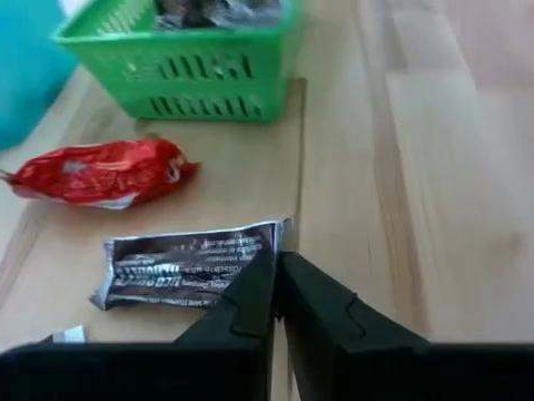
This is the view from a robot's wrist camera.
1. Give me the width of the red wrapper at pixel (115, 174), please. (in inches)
1.1
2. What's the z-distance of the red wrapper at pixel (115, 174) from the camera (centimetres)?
16.1
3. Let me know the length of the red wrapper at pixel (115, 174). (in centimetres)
8.2
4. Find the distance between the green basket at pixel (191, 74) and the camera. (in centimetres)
16.8
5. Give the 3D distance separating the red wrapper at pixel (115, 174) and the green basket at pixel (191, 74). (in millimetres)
58
